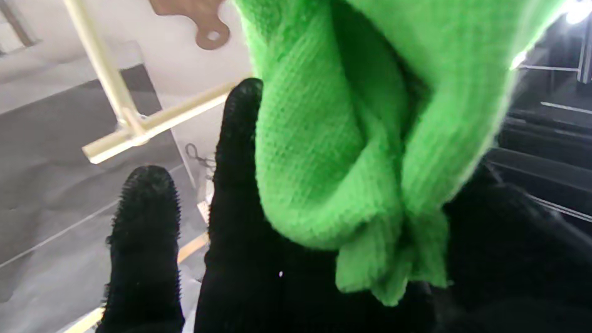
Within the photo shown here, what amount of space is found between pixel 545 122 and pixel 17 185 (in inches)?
143.28

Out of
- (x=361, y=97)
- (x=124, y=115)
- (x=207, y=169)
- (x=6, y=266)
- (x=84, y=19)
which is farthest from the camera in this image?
(x=207, y=169)

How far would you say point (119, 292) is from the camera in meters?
0.101

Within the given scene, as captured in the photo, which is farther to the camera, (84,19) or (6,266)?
(6,266)

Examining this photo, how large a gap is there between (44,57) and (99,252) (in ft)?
0.931

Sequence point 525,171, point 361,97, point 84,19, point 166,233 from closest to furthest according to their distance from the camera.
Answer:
point 361,97 < point 166,233 < point 84,19 < point 525,171

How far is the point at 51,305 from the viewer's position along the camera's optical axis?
1.676 ft

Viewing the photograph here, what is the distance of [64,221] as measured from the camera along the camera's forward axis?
0.500 metres

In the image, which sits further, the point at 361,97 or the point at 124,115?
the point at 124,115

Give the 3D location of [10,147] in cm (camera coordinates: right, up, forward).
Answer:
(-36.0, 2.5, 45.0)

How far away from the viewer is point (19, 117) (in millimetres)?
448

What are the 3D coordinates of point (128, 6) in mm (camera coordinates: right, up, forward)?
(-237, 228, 488)

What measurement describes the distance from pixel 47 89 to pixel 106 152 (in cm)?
24.7

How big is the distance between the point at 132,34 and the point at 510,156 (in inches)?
119.34

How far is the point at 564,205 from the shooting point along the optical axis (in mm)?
2355

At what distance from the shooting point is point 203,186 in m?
0.614

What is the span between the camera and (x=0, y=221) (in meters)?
0.462

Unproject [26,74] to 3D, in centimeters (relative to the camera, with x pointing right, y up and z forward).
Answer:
(-33.8, 11.7, 44.2)

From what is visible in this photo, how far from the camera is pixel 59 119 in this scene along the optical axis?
0.470 metres

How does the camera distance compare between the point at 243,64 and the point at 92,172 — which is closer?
the point at 92,172

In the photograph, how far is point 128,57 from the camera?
0.500 meters

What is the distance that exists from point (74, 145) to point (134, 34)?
17.7 centimetres
